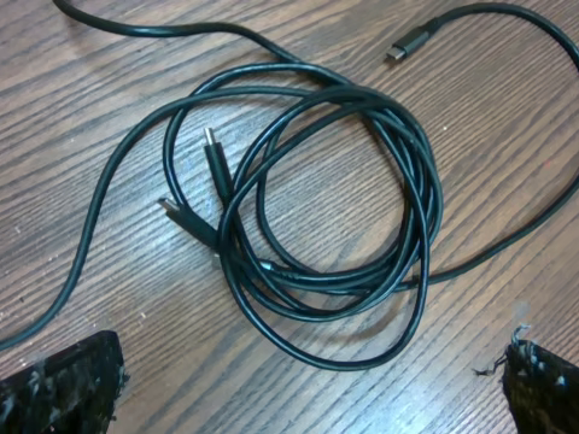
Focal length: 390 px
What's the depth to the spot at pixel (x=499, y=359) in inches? Looks like 8.7 inches.
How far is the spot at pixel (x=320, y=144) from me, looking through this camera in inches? About 8.5 inches.
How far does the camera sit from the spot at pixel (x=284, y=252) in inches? Depth: 8.1 inches.
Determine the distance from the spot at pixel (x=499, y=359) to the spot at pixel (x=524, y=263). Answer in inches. That's roughly 2.3 inches.
